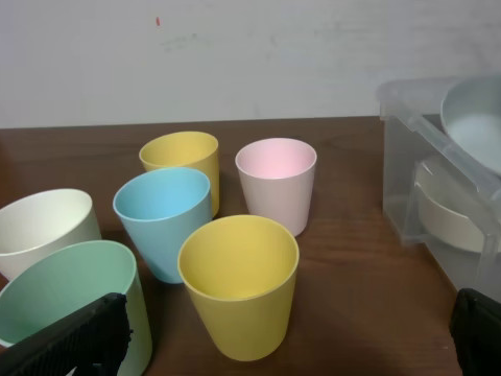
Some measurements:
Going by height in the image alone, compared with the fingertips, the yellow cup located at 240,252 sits higher.
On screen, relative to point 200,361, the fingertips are higher.
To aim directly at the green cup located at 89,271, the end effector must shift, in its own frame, down.
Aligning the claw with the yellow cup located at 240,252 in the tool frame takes 3.1 centimeters to the left and 8.1 centimeters down.
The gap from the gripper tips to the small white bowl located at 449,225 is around 21.3 centimeters.
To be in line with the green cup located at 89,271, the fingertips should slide 13.3 centimeters to the left.
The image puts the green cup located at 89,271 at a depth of 23.3 centimeters.
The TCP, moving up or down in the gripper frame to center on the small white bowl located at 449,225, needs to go 6.9 centimeters down.
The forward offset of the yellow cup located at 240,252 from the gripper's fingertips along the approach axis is 13.5 centimeters.
